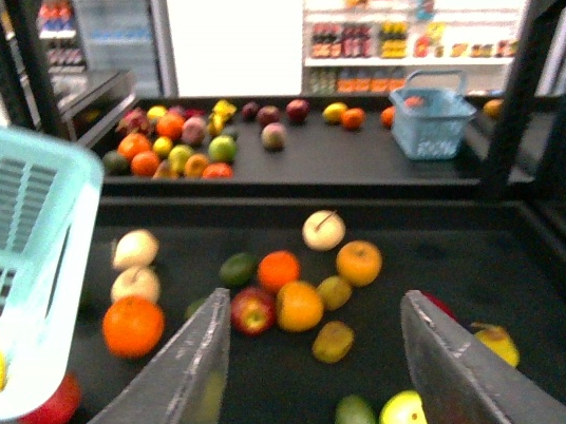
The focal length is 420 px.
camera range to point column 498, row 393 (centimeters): 7
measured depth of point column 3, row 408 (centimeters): 28
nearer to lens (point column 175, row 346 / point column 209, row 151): point column 175, row 346
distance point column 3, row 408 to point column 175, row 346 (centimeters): 29
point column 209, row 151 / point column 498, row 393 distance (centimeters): 135
